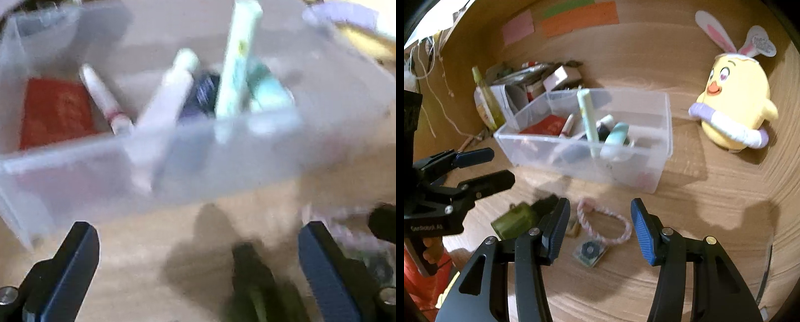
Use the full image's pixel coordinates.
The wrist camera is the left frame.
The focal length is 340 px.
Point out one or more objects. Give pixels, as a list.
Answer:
- clear plastic bin (65, 164)

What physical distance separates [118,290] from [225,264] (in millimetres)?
64

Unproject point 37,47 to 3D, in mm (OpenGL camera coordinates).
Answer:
(-135, 94, -253)

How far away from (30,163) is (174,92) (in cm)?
15.2

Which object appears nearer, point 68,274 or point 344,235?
point 68,274

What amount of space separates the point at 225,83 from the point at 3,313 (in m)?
0.18

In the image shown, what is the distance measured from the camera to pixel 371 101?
0.20m

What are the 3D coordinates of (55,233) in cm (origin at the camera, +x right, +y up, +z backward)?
(-8.8, -4.6, -19.6)

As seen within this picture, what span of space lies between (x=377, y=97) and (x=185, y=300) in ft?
0.56

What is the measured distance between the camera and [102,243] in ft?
0.65

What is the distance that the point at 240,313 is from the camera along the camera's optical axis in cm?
14.4

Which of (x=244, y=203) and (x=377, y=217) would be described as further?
(x=244, y=203)

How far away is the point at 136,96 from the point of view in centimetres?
28.7

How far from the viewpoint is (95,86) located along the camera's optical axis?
0.27 m

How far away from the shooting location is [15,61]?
22.1 cm

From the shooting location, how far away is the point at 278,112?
17.3cm

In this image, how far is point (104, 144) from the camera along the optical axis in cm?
14.9

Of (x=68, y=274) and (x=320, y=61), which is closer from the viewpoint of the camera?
(x=68, y=274)
